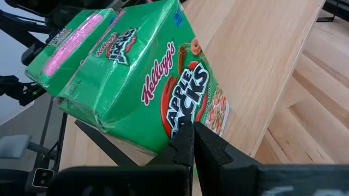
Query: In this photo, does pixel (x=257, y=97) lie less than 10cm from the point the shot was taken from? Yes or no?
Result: no
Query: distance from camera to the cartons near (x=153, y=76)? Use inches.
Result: The cartons near (x=153, y=76) sits about 3.7in away.
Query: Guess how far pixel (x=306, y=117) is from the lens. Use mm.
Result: Depth: 275mm.
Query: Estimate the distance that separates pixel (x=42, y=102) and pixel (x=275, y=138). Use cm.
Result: I'd say 328.4cm.
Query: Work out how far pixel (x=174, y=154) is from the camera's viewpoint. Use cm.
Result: 6.5cm from the camera.
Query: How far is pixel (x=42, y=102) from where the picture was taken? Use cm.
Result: Around 268.0cm.
